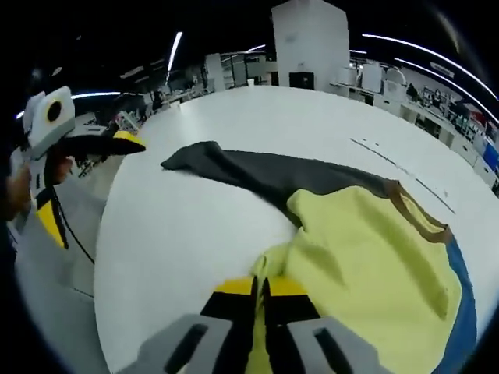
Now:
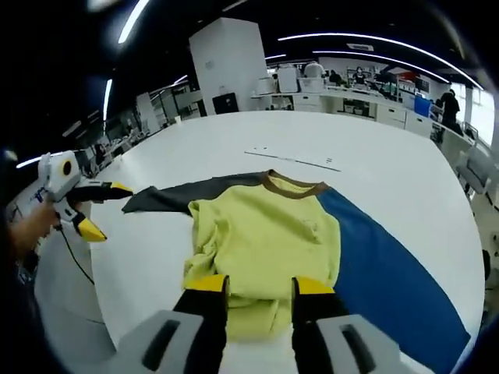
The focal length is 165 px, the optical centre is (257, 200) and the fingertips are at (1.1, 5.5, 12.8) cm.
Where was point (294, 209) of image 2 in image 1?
[429, 255]
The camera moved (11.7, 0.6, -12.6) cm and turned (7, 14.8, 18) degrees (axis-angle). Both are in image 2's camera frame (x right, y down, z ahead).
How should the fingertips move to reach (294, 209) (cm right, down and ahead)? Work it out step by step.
Match in image 1: (429, 255)
Lens distortion: too large to triangulate
Depth by eye ≈ 26.2 cm
Right of the camera = (x − centre x) × depth / focal length = (294 − 257) × 26.2 / 165 = 5.9 cm
Down from the camera = (y − centre y) × depth / focal length = (209 − 200) × 26.2 / 165 = 1.4 cm
Offset = (right, down, depth) − fingertips = (5.9, 1.4, 26.2) − (1.1, 5.5, 12.8) = (4.8, -4.1, 13.4) cm
Would the fingertips close on that exact spot? no
